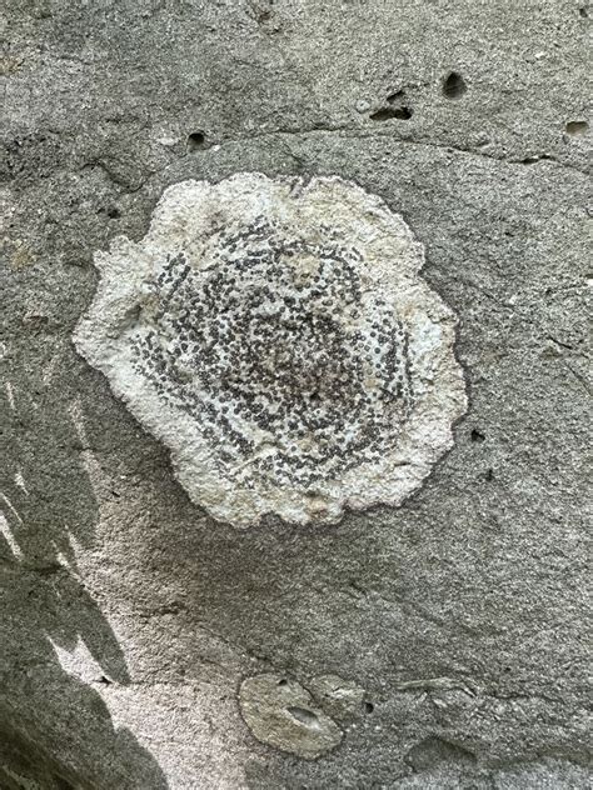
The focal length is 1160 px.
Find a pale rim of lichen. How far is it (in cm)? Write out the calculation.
Pixel: (378, 251)
Endpoints: (115, 240), (449, 446)
Span in pixels = sqrt((449 - 115)^2 + (446 - 240)^2) = 392 px
Physical span ≈ 8.0 cm
Distance = focal length * physical span / span in pixels = 1160 * 8.0 / 392 = 23.7 cm
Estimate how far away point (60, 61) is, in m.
0.245
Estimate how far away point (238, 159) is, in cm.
23.8
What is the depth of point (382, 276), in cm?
23.3
